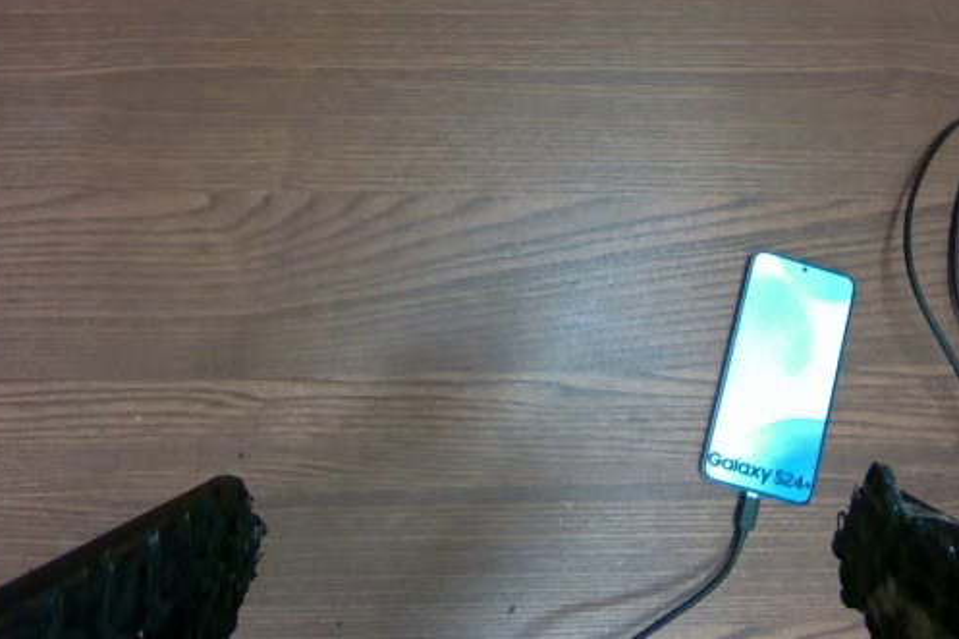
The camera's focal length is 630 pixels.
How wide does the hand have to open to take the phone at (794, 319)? approximately 73 mm
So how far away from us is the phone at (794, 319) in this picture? approximately 423 mm
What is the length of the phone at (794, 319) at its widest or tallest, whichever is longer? approximately 156 mm
